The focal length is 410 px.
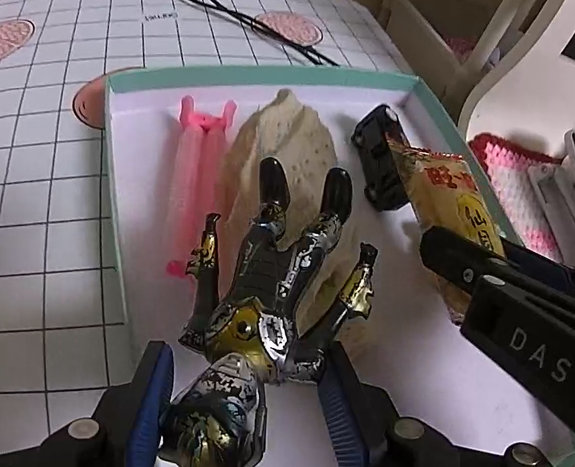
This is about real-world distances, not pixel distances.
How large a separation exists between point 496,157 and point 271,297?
1.016 feet

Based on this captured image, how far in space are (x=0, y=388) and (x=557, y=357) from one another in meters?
0.204

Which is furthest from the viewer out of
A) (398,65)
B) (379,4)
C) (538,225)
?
(379,4)

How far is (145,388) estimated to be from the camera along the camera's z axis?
0.285ft

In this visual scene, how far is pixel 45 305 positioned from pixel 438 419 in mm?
206

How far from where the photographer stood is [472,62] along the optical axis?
1.214 feet

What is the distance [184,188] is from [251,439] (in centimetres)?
12.9

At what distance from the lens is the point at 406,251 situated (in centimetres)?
23.8

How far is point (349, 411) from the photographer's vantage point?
0.086 meters

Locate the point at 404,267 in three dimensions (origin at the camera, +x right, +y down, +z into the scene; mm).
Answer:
(69, 19, 232)

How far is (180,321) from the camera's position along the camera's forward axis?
0.587ft

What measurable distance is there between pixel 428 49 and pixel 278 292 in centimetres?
42.9

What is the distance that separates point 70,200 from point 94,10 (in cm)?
21.6

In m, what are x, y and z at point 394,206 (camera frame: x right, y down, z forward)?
(0.064, -0.016, 0.237)

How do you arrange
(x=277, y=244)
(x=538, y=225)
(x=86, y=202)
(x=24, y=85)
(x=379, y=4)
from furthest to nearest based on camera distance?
(x=379, y=4)
(x=538, y=225)
(x=24, y=85)
(x=86, y=202)
(x=277, y=244)

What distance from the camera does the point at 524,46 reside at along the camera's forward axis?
25.2cm

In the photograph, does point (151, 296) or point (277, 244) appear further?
point (151, 296)

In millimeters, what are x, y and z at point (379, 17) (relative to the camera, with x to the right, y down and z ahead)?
(140, -311, 523)

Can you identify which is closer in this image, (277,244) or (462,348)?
(277,244)

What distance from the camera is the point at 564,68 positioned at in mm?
286

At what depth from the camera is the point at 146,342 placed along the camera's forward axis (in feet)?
0.555

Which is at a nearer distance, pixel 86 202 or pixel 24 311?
pixel 24 311

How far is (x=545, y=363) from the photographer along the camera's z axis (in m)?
0.083
